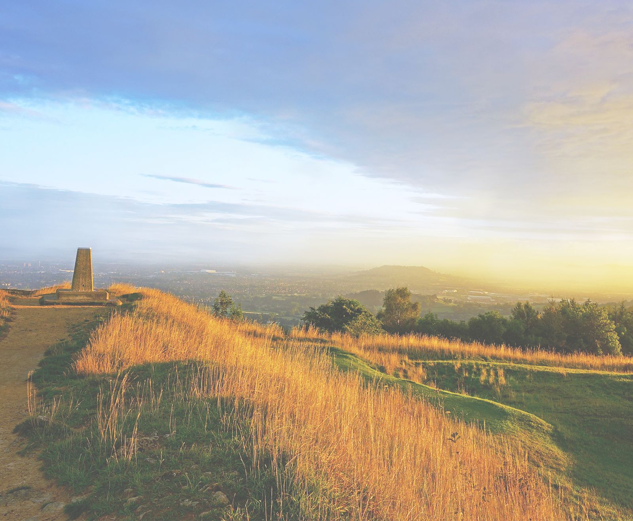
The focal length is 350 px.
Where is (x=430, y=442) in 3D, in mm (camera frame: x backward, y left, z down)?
(-5418, -1760, 2806)

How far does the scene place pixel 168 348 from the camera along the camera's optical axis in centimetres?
886

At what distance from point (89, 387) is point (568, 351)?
23491 millimetres

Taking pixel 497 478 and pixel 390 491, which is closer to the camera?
pixel 390 491

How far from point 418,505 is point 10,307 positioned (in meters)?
16.0

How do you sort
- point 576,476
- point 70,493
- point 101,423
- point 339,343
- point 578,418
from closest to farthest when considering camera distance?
point 70,493 → point 101,423 → point 576,476 → point 578,418 → point 339,343

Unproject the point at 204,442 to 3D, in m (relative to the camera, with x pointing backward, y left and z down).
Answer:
(-4.59, 1.46, 2.37)

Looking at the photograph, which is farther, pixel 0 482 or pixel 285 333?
pixel 285 333

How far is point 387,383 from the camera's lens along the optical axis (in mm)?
9805

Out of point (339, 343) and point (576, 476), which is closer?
point (576, 476)

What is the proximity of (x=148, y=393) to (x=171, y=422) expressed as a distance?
1662mm

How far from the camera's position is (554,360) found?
15.3 m

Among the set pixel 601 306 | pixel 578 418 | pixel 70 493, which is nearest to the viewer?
pixel 70 493

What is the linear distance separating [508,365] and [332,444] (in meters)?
11.1

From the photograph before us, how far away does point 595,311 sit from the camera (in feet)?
69.8

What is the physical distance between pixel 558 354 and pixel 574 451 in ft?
38.2

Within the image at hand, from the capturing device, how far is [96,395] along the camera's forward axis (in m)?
6.22

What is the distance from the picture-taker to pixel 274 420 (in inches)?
202

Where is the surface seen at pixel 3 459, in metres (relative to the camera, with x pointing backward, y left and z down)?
(-4.31, 3.84, 2.44)

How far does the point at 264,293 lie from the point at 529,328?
4514 cm

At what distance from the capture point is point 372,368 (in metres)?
12.6

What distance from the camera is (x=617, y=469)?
670 cm

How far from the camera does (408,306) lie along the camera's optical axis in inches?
1232
